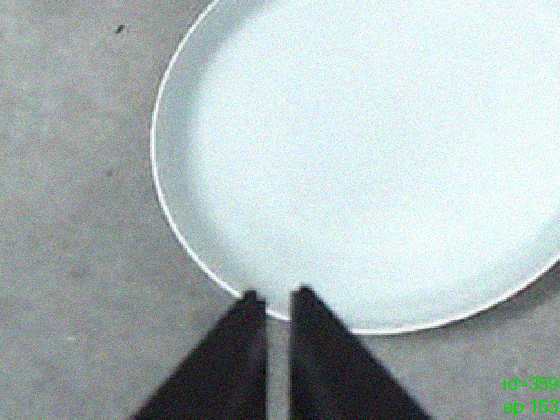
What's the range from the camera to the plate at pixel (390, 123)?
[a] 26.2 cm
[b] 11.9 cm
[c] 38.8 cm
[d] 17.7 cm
c

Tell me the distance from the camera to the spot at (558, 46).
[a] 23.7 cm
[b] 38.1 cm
b

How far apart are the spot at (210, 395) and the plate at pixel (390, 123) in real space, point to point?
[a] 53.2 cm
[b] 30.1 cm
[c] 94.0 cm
b

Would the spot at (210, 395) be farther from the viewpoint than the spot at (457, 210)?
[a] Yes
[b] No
b

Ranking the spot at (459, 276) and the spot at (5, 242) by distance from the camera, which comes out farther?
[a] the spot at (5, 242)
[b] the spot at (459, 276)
a

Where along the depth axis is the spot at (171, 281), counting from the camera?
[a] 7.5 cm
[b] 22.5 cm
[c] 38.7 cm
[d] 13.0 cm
c

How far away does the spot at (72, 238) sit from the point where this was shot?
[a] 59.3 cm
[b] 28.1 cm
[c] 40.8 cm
c

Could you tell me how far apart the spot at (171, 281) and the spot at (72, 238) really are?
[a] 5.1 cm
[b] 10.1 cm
a

